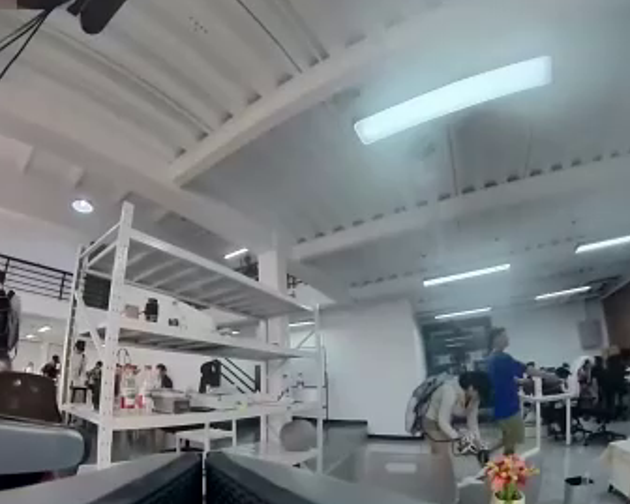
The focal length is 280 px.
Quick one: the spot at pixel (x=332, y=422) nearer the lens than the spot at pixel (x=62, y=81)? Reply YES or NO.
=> NO
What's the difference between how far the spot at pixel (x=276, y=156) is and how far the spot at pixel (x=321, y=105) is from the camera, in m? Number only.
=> 0.40
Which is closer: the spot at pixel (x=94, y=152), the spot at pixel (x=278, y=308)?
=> spot at pixel (x=94, y=152)
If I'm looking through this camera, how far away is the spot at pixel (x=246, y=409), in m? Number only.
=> 1.55
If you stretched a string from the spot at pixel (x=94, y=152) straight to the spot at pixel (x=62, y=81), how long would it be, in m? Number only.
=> 0.56
